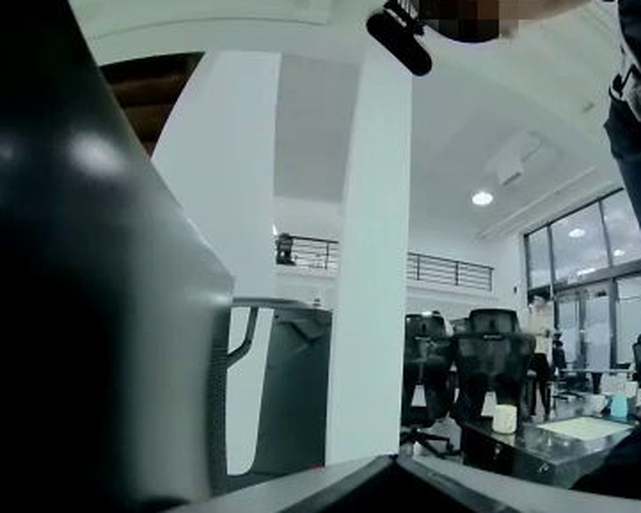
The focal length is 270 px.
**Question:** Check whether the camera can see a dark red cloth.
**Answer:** Nope

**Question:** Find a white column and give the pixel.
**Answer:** [368, 268]

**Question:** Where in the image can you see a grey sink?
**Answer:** I can't answer that: there isn't a grey sink in the photo.

